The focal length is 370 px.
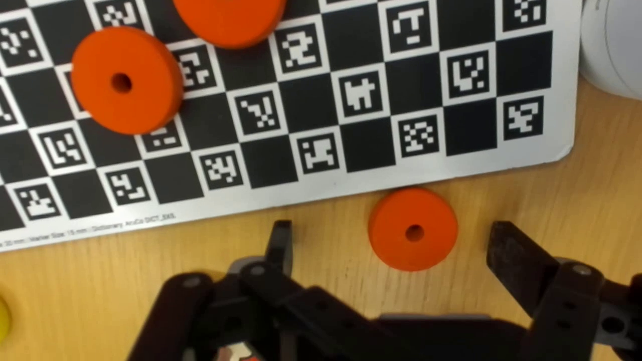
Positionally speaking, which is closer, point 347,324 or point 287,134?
point 347,324

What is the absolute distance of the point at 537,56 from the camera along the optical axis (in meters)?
0.135

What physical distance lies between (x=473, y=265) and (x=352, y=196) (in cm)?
6.5

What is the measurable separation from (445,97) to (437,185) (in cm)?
3.8

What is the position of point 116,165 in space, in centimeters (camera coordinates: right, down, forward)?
(-8.4, -0.7, 14.9)

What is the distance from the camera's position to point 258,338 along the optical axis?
0.376 feet

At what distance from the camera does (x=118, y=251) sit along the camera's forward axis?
17.0 centimetres

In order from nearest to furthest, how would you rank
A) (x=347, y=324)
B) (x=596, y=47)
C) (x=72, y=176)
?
(x=347, y=324)
(x=596, y=47)
(x=72, y=176)

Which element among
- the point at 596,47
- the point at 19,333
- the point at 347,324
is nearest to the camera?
the point at 347,324

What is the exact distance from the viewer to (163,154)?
0.485 feet

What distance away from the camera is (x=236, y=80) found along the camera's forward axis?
138 mm

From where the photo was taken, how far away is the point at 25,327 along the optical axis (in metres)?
0.183

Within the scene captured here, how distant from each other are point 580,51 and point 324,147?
0.330 feet

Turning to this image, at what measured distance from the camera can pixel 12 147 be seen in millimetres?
147

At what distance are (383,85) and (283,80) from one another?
3.8 cm

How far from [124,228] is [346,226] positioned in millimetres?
97

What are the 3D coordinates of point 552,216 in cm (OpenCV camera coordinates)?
(10.1, 1.5, 16.2)

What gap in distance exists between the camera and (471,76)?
0.137m

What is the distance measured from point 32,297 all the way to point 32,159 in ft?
0.247

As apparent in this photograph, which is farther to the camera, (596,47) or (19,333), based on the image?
(19,333)

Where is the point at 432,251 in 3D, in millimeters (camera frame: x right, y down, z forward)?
(47, 29, 157)

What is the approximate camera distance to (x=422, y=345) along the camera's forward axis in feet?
0.279
